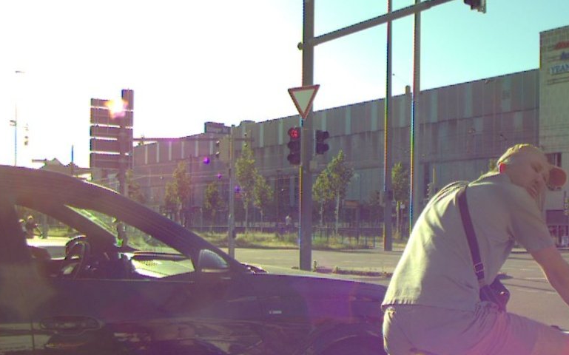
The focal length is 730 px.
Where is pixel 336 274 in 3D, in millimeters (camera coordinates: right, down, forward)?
(311, 564, 4377)

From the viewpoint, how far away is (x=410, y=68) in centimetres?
2002

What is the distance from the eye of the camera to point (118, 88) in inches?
1314

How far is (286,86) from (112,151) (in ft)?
59.7

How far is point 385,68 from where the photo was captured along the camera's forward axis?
41191mm

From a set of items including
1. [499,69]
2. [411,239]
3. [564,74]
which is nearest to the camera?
[411,239]

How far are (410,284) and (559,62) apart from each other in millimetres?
76150

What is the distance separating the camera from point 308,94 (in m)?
16.3

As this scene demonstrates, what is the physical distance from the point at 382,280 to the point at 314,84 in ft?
46.1

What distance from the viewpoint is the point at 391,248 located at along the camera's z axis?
256 cm

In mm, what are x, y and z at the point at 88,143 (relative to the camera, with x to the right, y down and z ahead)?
(-8753, -1439, 32463)

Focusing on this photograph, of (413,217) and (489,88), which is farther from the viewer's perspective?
(489,88)

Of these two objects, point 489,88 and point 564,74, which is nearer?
point 564,74

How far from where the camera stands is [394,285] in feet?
8.39

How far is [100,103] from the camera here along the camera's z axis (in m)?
32.8

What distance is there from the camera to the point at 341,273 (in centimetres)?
468

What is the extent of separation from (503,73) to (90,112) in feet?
185

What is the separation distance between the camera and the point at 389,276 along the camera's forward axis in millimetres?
2586

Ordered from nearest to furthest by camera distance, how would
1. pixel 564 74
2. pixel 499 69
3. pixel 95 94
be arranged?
pixel 95 94, pixel 564 74, pixel 499 69

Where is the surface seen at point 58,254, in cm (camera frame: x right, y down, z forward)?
(-143, 47, 458)

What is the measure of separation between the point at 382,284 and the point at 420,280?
187 mm

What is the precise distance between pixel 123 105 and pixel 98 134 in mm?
1757

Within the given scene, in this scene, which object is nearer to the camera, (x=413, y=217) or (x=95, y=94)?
(x=413, y=217)
